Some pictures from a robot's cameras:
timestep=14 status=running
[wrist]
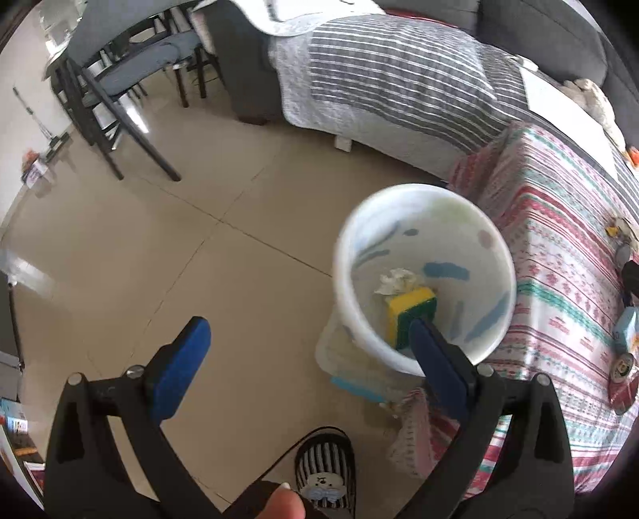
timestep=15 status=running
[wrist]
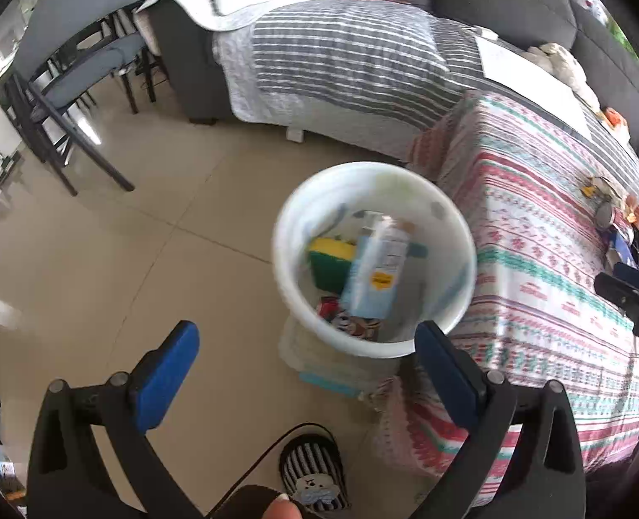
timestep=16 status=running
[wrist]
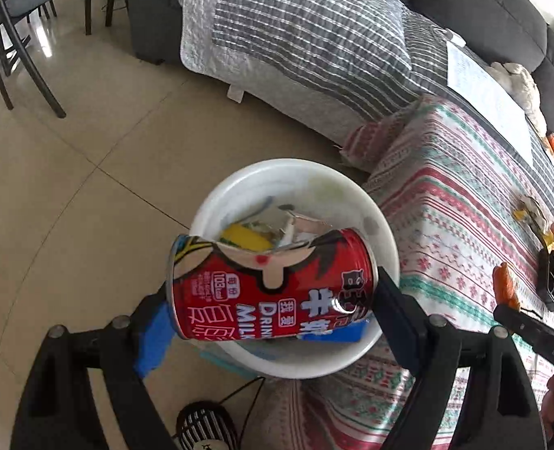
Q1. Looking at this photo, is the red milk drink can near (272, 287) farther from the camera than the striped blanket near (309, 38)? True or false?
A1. False

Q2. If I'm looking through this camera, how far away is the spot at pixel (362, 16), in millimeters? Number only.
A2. 316

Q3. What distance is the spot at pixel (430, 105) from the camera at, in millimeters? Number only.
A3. 324

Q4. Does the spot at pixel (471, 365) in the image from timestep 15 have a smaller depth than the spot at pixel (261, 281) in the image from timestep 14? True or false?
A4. True

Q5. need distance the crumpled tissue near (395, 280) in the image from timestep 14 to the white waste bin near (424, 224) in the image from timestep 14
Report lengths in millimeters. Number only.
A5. 104

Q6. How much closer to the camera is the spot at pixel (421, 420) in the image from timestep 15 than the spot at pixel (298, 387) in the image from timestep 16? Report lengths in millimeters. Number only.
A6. 72

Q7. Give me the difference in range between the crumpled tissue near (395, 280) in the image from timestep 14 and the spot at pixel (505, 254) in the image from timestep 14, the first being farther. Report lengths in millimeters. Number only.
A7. 151

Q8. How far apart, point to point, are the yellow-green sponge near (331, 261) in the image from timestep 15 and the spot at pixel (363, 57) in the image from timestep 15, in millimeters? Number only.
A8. 409

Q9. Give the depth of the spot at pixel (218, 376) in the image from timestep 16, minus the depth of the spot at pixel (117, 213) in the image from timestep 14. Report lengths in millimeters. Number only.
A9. -284

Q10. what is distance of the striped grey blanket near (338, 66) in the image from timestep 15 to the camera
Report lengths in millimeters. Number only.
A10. 419

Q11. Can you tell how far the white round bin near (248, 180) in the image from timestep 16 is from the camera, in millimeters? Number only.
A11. 208

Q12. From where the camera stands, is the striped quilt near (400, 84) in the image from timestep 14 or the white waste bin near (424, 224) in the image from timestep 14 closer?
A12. white waste bin

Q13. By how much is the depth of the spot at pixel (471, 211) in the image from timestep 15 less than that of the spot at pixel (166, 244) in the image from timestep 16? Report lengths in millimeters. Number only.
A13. 207

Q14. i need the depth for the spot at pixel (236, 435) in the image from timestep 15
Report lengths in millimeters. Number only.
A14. 396

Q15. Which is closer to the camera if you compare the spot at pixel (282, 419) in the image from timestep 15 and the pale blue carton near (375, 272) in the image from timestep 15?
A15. pale blue carton near (375, 272) in the image from timestep 15

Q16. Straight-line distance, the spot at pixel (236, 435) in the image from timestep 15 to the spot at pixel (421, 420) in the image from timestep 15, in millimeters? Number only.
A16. 376

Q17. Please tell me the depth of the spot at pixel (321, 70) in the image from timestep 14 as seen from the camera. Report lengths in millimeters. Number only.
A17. 460

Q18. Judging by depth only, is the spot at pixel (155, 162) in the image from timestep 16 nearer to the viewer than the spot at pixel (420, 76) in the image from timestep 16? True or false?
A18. False

